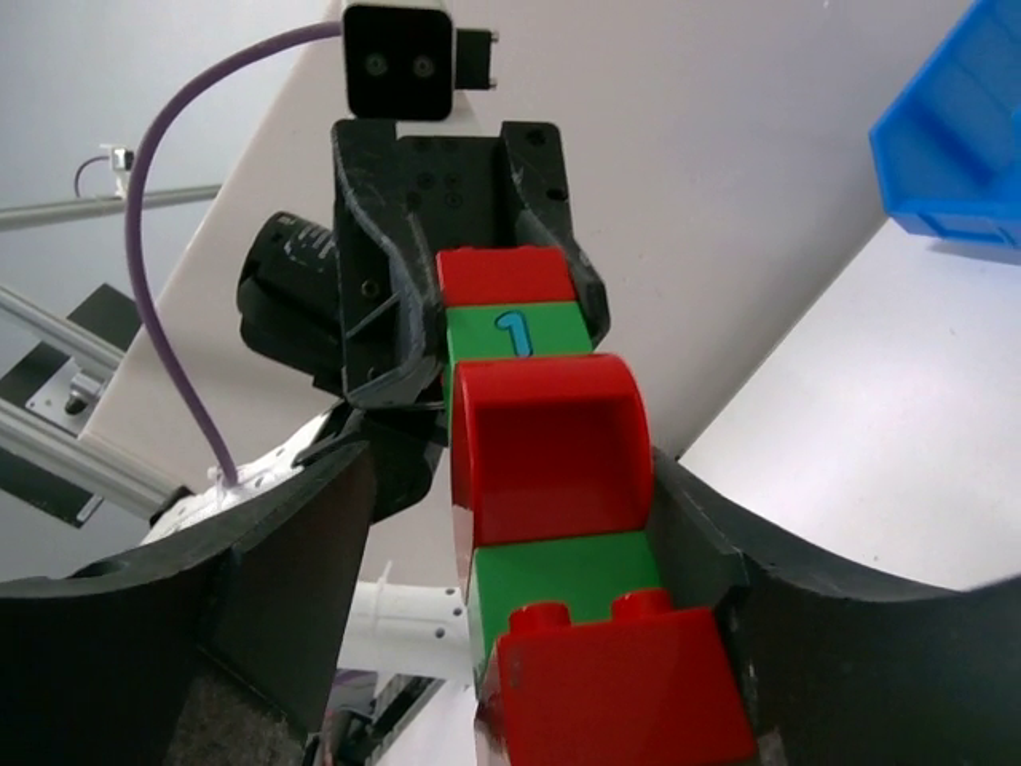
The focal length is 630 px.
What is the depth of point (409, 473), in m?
0.331
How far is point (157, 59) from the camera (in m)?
1.698
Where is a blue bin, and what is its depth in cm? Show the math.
Position in the image: (948, 136)
Edges: (946, 40), (946, 238)
Size in the image = 238 - 40 = 198 px
True size: about 15.1 cm
Distance = focal length * true size / size in the image = 630 * 15.1 / 198 = 48.0 cm
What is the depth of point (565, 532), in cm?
10.9
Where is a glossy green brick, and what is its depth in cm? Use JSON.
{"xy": [583, 573], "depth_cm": 10.5}
